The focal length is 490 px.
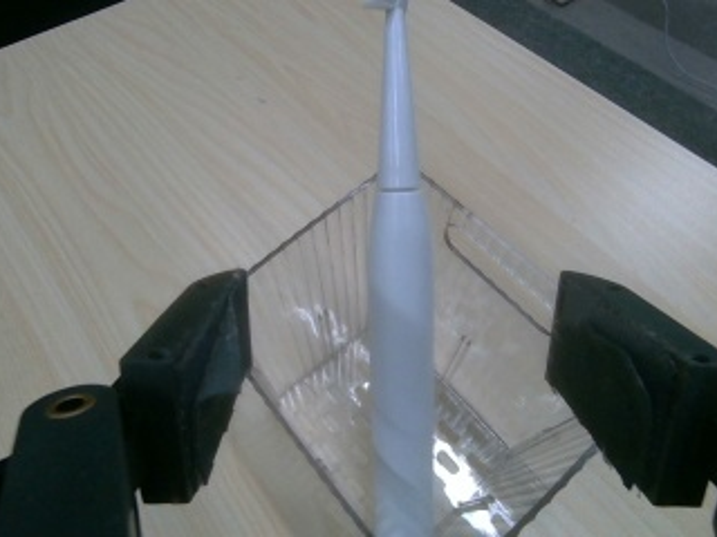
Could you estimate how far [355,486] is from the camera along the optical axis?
0.750ft

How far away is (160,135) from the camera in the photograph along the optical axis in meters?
0.345

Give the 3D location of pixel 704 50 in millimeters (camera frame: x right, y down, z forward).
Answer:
(903, -570, 1266)

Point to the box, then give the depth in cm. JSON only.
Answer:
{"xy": [507, 287], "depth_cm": 17.3}

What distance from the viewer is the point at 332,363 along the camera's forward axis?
258mm

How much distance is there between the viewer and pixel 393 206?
0.545ft

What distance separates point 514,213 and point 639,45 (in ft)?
4.186

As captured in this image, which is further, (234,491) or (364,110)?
(364,110)

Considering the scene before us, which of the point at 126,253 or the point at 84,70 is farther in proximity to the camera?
the point at 84,70

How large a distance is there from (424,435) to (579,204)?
0.207 m

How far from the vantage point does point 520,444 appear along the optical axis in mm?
231

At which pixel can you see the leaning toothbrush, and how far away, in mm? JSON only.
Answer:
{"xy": [399, 336], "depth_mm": 173}

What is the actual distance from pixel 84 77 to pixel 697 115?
51.39 inches

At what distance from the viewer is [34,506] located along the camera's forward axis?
0.048 meters

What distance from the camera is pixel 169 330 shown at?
0.241 feet

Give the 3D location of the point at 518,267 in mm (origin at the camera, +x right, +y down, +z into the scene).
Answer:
(53, 0, 161)

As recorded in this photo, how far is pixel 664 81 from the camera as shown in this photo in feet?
3.959

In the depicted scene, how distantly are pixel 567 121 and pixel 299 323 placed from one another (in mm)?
264

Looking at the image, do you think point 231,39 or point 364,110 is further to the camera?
point 231,39
